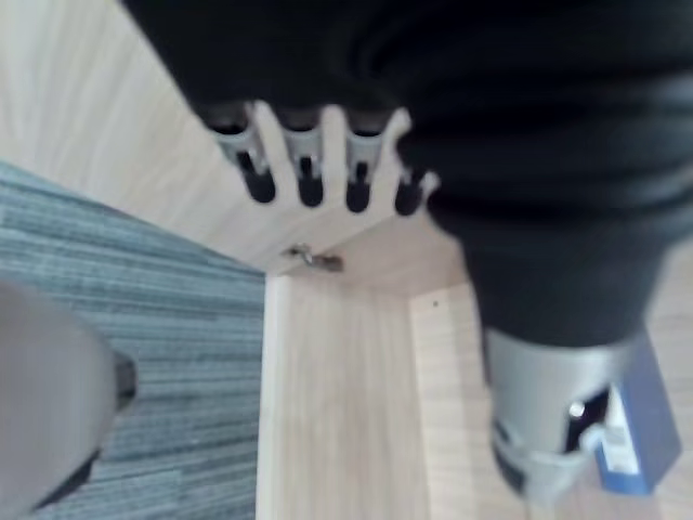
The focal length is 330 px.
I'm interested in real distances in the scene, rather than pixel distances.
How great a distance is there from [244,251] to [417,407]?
1.644 ft

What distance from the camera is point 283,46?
57 millimetres

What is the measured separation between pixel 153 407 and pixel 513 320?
1.841 feet

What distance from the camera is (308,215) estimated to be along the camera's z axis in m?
0.402

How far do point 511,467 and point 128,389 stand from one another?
166 millimetres

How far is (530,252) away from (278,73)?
0.056m

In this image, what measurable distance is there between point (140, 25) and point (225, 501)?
61.6 cm

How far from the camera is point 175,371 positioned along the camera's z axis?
501 millimetres

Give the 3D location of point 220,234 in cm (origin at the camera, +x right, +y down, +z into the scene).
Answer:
(-19.6, -4.7, 47.7)

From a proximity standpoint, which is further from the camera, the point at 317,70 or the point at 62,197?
the point at 62,197

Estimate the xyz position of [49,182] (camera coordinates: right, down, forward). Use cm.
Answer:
(-42.4, -11.6, 45.4)

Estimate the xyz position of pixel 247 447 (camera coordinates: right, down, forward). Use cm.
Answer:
(-17.8, 29.8, 53.9)

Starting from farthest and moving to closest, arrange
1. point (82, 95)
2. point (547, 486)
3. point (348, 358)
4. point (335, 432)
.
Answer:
point (348, 358) → point (335, 432) → point (82, 95) → point (547, 486)

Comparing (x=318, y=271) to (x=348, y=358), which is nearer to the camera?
(x=318, y=271)

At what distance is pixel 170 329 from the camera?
51.0cm

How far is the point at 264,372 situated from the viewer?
0.579 meters

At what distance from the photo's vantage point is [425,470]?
27.22 inches

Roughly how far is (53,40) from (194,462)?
20.45 inches

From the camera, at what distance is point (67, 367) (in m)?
0.114

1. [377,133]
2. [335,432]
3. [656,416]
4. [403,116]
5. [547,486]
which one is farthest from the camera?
[335,432]

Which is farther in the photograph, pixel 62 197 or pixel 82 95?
pixel 62 197

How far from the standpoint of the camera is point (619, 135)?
0.037 meters

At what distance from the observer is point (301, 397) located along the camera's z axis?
0.557 meters
